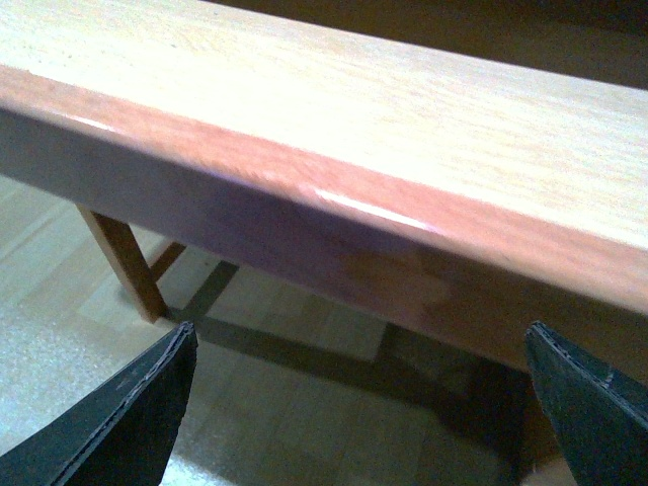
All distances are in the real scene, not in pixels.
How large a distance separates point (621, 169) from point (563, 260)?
79mm

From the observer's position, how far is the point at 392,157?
14.8cm

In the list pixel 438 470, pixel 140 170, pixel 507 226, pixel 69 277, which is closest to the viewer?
pixel 507 226

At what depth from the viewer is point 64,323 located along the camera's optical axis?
34.53 inches

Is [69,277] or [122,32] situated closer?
[122,32]

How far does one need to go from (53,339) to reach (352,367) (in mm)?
638

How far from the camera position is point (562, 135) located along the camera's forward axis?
16.4cm

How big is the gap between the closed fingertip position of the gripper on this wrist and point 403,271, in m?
0.028

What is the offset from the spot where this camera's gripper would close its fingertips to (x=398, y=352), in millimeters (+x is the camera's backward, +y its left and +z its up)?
(-739, -146, -196)

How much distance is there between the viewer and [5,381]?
79.2 centimetres

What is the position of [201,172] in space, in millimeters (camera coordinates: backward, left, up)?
(-121, 37, 23)

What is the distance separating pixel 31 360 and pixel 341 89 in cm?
93.5

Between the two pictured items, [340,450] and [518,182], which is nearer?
[518,182]

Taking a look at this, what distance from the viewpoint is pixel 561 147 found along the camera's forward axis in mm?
158

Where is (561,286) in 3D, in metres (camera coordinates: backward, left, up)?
(-0.100, -0.059, -0.010)

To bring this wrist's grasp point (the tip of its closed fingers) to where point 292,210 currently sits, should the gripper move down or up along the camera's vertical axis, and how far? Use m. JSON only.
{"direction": "up", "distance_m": 0.033}

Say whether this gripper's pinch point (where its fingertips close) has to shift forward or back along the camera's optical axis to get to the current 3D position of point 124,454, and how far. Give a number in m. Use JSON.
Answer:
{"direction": "back", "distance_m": 0.030}

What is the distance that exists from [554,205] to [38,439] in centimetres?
14.8

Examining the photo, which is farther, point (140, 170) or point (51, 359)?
point (51, 359)

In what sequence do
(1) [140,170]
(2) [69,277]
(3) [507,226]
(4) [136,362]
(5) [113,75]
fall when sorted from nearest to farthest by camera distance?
(4) [136,362] → (3) [507,226] → (1) [140,170] → (5) [113,75] → (2) [69,277]

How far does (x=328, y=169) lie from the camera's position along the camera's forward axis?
11.9cm

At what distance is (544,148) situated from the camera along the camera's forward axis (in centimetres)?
15.7

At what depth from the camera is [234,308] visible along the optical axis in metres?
0.911

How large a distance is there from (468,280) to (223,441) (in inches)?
29.16

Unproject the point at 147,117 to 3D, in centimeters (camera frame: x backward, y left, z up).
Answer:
(-13.3, 5.9, 4.3)

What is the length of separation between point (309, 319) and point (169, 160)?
791 millimetres

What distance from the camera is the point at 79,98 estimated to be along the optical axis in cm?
13.9
